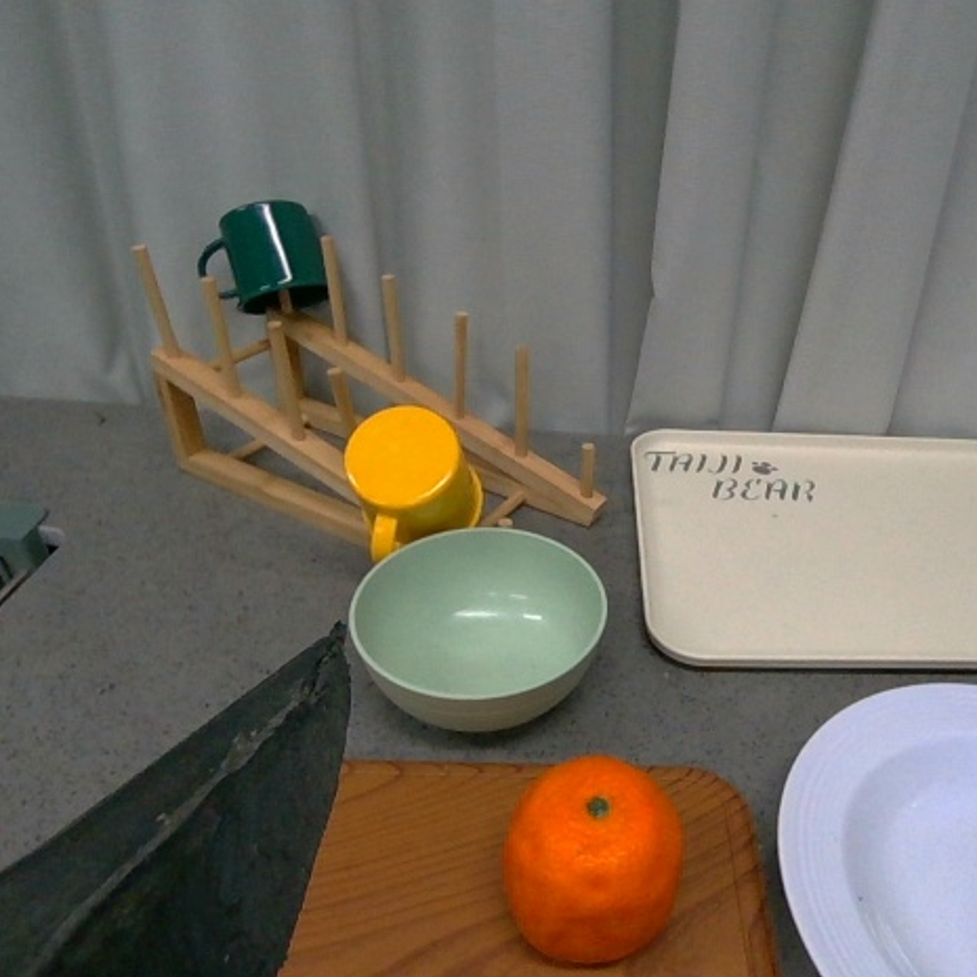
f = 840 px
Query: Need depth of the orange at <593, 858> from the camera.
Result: 11.9 in
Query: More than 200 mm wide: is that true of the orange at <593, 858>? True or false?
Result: False
